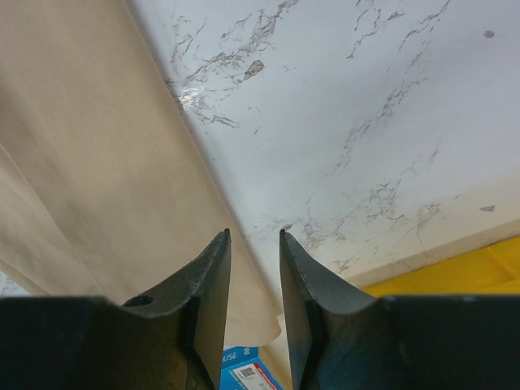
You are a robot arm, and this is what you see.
Question: how much further forward from the fingertips to the tan cloth at x=110, y=203
In inches, please.
Answer: 2.9 in

Question: Which way to the tan cloth at x=110, y=203 from the tool tip, left or right?
Answer: Left

